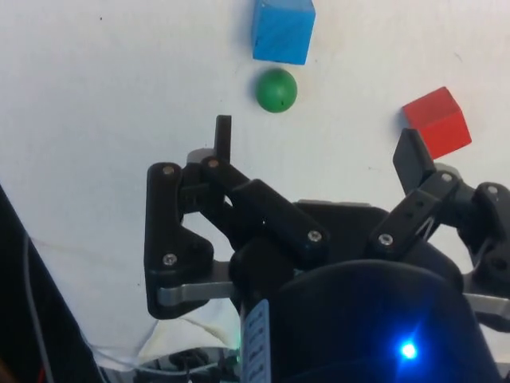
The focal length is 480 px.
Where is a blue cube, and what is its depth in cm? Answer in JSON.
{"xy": [282, 27], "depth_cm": 42.1}
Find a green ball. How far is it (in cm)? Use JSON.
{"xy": [276, 87], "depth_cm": 48.1}
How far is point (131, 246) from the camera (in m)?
0.68
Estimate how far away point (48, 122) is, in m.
0.54
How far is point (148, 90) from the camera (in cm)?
51.8
